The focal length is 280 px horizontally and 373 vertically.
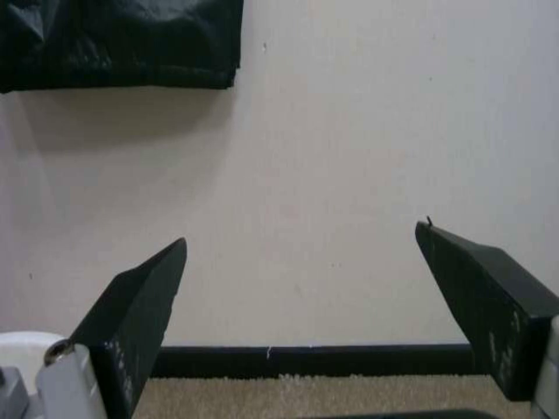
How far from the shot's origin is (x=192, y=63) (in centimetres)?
33.9

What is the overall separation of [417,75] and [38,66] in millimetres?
487

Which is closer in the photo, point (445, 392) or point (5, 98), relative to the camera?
point (5, 98)

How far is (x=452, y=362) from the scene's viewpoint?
1.995 ft

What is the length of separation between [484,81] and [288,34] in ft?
1.007

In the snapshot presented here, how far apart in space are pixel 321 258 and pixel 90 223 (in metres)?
0.395

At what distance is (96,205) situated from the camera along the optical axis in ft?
1.494

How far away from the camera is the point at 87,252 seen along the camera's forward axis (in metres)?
0.480

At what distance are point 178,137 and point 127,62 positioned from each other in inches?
4.65

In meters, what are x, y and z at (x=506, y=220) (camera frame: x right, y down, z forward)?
(0.408, 0.014, 0.510)

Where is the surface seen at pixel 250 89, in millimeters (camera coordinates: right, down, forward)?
(-45, -134, 417)

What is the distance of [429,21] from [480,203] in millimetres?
256

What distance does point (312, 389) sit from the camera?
57.3cm

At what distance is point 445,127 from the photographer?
45.2 cm

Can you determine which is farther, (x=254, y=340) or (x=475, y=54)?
(x=254, y=340)

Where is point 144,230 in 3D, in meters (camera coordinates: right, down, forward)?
(-0.230, 0.025, 0.475)

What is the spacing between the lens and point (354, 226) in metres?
0.500

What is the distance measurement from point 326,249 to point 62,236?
0.450 m

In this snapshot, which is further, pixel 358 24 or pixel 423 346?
pixel 423 346

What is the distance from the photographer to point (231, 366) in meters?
0.579

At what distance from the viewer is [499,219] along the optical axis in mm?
508
